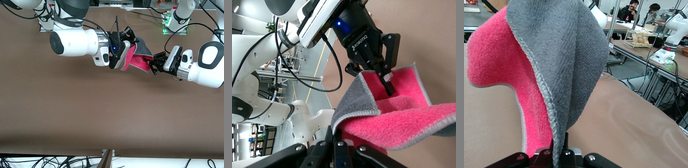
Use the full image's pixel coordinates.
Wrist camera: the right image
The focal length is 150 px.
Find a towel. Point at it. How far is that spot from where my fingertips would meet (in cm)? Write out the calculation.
Where the fingertips would meet: pixel (560, 140), depth ≈ 16.4 cm
Towel: pixel (549, 67), depth ≈ 11.7 cm
Forward = object depth − fingertip depth = 11.7 − 16.4 = -4.7 cm
Right of the fingertips ≈ -0.6 cm
Down from the fingertips ≈ -7.5 cm
Straight-line distance = √(forward² + right² + down²) = √((-4.7)² + (-0.6)² + (-7.5)²) = 8.9 cm
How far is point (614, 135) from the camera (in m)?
0.59
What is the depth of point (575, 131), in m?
0.58
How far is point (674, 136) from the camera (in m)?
0.62
